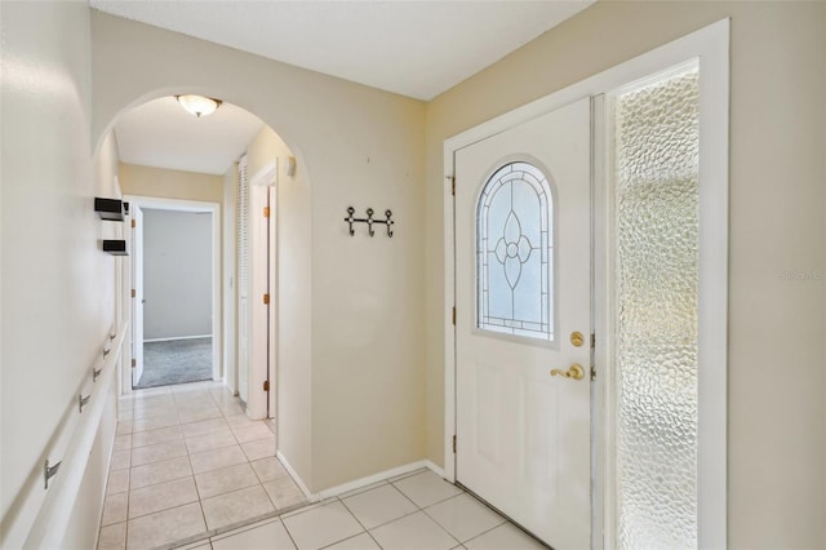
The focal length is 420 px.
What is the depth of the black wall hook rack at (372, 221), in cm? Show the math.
Edges: (343, 219), (394, 223)
Real span ≈ 30.7 cm
Span in the image = √((394 − 343)² + (223 − 219)²) = 51 px
Distance = focal length × real span ÷ span in the image = 420 × 30.7 ÷ 51 = 252.8 cm
